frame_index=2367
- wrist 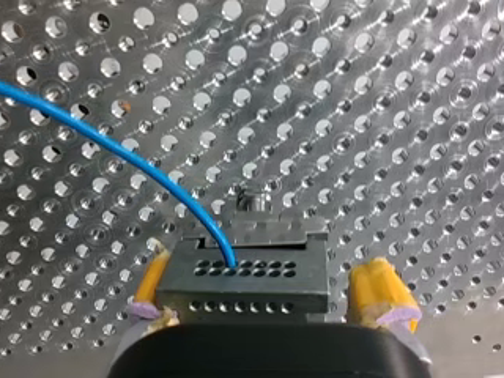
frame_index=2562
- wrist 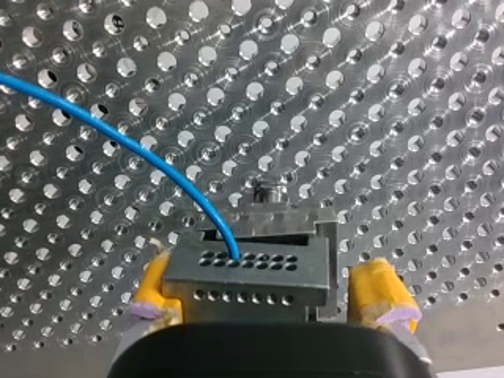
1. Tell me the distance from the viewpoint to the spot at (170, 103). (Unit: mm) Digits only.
239
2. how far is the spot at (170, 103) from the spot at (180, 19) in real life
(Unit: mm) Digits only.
40
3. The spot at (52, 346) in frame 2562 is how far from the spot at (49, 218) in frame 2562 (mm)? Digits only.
99
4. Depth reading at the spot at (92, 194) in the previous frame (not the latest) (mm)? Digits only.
253
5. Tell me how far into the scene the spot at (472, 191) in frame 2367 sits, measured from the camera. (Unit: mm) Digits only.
254
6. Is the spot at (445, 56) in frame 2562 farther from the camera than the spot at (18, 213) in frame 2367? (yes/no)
no
